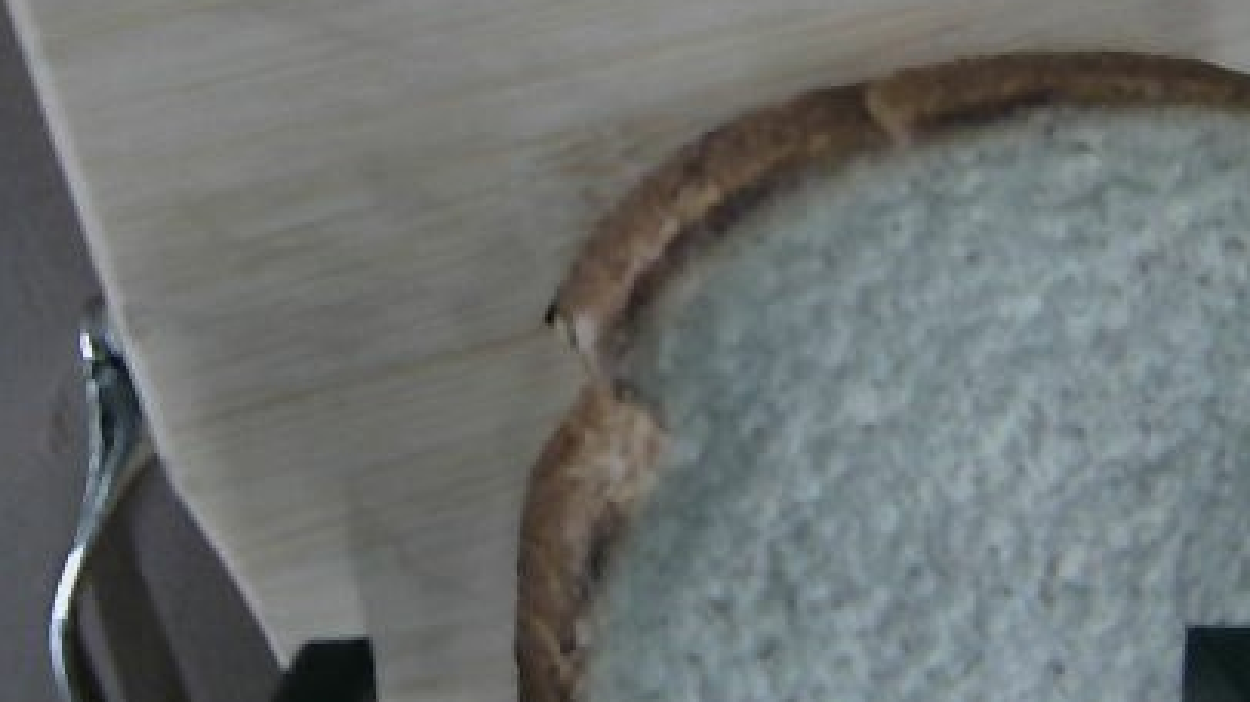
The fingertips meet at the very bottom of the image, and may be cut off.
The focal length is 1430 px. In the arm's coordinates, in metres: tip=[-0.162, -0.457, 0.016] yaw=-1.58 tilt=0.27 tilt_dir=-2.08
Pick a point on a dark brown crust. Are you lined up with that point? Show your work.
Dark brown crust: pixel (601, 463)
Where the gripper would land: (770, 672)
Gap right in the picture ~ -0.019 m
Gap up in the picture ~ 0.031 m
Picture right, in the arm's axes = (cos(yaw), sin(yaw)) = (cos(-1.58), sin(-1.58)) = (-0.009, -1.000)
Picture up, in the arm's axes = (-sin(yaw), cos(yaw)) = (1.000, -0.009)
Move = gap right * picture right + gap up * picture up = -0.019 * (-0.009, -1.000) + 0.031 * (1.000, -0.009) = (0.031, 0.019) m
Goal = tip + move = (-0.162, -0.457) + (0.031, 0.019) = (-0.131, -0.438) m
Length of the move = sqrt(0.031**2 + 0.019**2) = 0.036 m
Lined up (within 0.02 m)? 0.036 >= 0.02, so no
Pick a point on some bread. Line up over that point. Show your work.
Bread: pixel (983, 380)
Where the gripper would land: (770, 672)
Gap right in the picture ~ 0.021 m
Gap up in the picture ~ 0.036 m
Picture right, in the arm's axes = (cos(yaw), sin(yaw)) = (cos(-1.58), sin(-1.58)) = (-0.009, -1.000)
Picture up, in the arm's axes = (-sin(yaw), cos(yaw)) = (1.000, -0.009)
Move = gap right * picture right + gap up * picture up = 0.021 * (-0.009, -1.000) + 0.036 * (1.000, -0.009) = (0.036, -0.021) m
Goal = tip + move = (-0.162, -0.457) + (0.036, -0.021) = (-0.126, -0.478) m
Length of the move = sqrt(0.036**2 + (-0.021)**2) = 0.042 m
Lined up to begin with (within 0.02 m)? 0.042 >= 0.02, so no
